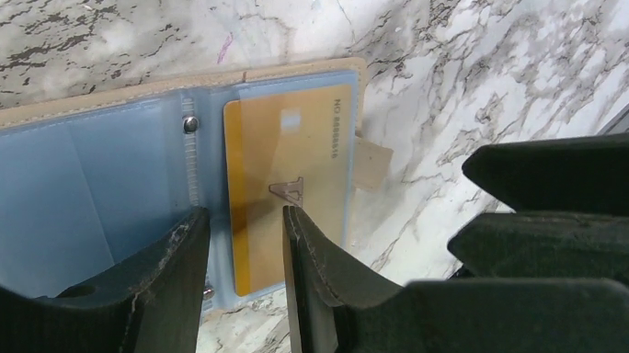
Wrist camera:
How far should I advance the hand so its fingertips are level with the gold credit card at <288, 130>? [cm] The gold credit card at <288, 130> is 2.5 cm ahead.
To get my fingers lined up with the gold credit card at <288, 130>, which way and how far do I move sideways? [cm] Looks like 1.5 cm right.
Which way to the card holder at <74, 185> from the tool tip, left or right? Left for the card holder at <74, 185>.
